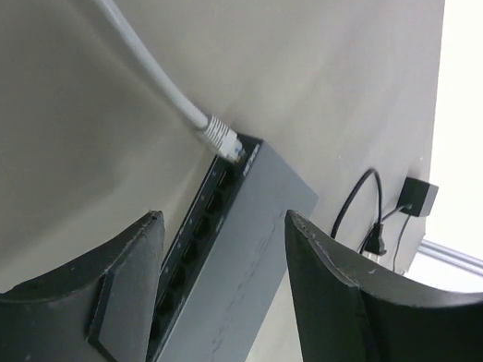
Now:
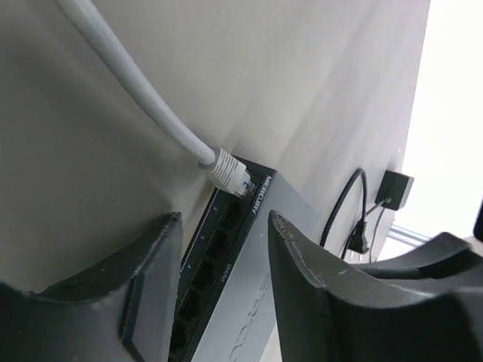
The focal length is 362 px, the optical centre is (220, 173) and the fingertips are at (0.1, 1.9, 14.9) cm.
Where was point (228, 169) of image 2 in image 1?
[220, 133]
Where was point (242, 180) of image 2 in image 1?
[234, 146]
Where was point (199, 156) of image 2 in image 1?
[192, 118]
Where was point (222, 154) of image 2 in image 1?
[213, 119]
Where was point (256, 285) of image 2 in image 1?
[251, 247]
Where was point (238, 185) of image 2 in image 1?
[230, 150]
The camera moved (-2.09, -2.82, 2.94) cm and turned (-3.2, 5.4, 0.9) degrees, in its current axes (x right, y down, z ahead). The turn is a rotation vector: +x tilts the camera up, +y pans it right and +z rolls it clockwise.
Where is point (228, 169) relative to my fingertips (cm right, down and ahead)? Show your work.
Same point in image 1: (220, 133)
Lens distortion: small
Corrected for the turn = (220, 133) rotated by (3.2, -5.4, -0.9) degrees = (185, 112)
Shift in y = 112 - 169 = -57 px
Pixels from centre = 112 - 173 = -61 px
Depth = (focal length × move down - pixels from centre × move ahead) / shift = (362 × (-2.82) - (-61) × 2.94) / (-57) = (-1020.84 - (-179.34)) / (-57) = -841.5 / (-57) = 14.8 cm
Right of the camera = (x - centre x) × depth / focal length = (228 - 220) × 14.8 / 362 = 0.3 cm
Down from the camera = (y - centre y) × depth / focal length = (169 - 173) × 14.8 / 362 = -0.2 cm
Offset = (right, down, depth) - fingertips = (0.3, -0.2, 14.8) - (0.1, 1.9, 14.9) = (0.2, -2.1, -0.1) cm
If I closed now, would that point be between the fingertips? no
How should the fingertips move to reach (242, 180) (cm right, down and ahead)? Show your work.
Same point in image 1: (234, 146)
Lens distortion: small
Corrected for the turn = (234, 146) rotated by (3.2, -5.4, -0.9) degrees = (199, 126)
Shift in y = 126 - 180 = -54 px
Pixels from centre = 126 - 173 = -47 px
Depth = (focal length × move down - pixels from centre × move ahead) / shift = (362 × (-2.82) - (-47) × 2.94) / (-54) = (-1020.84 - (-138.18)) / (-54) = -882.66 / (-54) = 16.3 cm
Right of the camera = (x - centre x) × depth / focal length = (242 - 220) × 16.3 / 362 = 1.0 cm
Down from the camera = (y - centre y) × depth / focal length = (180 - 173) × 16.3 / 362 = 0.3 cm
Offset = (right, down, depth) - fingertips = (1.0, 0.3, 16.3) - (0.1, 1.9, 14.9) = (0.9, -1.6, 1.4) cm
If I closed now, would that point be between the fingertips? no
